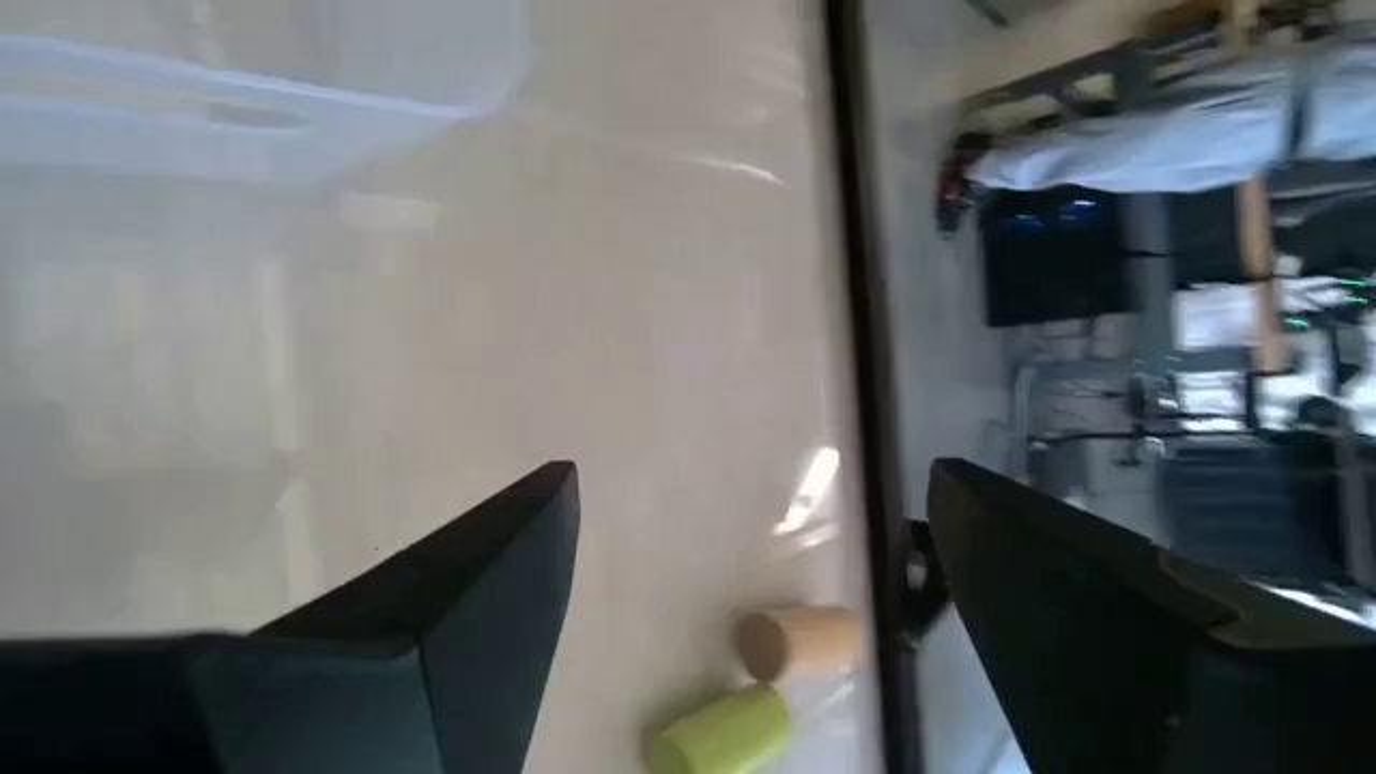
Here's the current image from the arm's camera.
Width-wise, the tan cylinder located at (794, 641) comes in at 3.3 cm.
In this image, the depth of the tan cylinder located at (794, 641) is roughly 30.7 cm.
